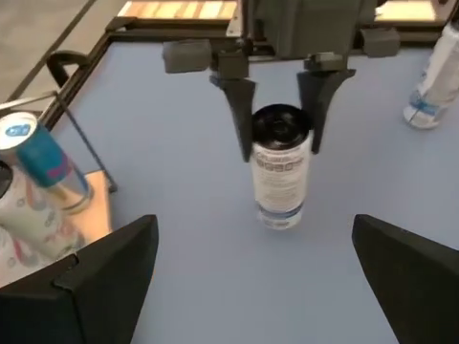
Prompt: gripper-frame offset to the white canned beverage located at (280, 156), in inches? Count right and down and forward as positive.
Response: [1.4, 0.9, 6.6]

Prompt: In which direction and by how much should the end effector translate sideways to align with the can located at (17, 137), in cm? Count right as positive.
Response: -22.0

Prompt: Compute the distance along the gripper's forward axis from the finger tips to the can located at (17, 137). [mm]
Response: 202

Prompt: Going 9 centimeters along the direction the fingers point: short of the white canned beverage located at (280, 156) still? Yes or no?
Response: yes

